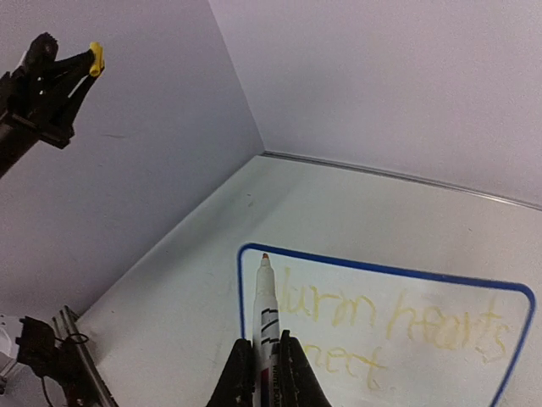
Query: Tell me how far into the scene the point at <330, 354> sits, measured from the camera. Measure in inches.
Result: 10.7 inches.
Query: Say which is more distant from the camera: the white marker @ <265, 305> or the point at <202, 245>.
Result: The point at <202, 245>.
Query: In this photo, does the point at <302, 299> lie less than 6 inches from the point the shot was taken from?
Result: No.
Query: how much further back is the point at <98, 98> compared to the point at <467, 128>
Measure in inches.
Result: 3.6 inches.
Query: Need the closer of the point at <73, 38> and the point at <241, 301> to the camera.
Result: The point at <241, 301>.
Query: Please determine how far apart the point at <98, 98> and the white marker @ <265, 305> are. Measure in inches.
Result: 25.0 inches.
